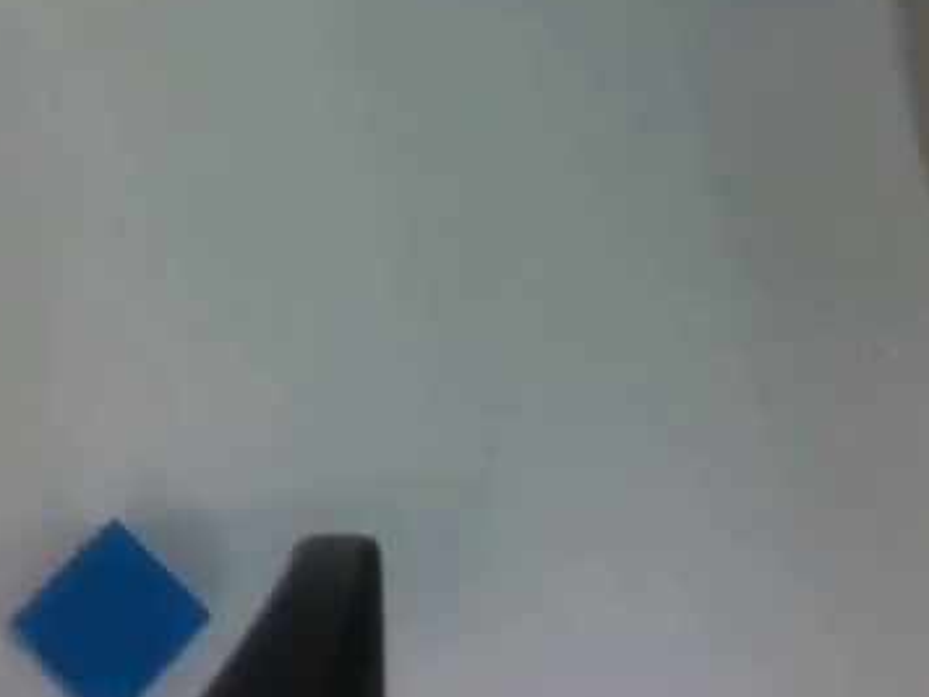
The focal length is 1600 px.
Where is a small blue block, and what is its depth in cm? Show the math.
Position in the image: (113, 617)
Edge pixels: (58, 574), (160, 675)
Apparent size = √((160 − 58)² + (675 − 574)²) = 144 px
Physical size ≈ 2.9 cm
Depth = focal length × physical size ÷ apparent size = 1600 × 2.9 ÷ 144 = 32.2 cm
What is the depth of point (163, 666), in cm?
32.9
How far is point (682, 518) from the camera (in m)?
0.398
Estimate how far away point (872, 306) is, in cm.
43.0
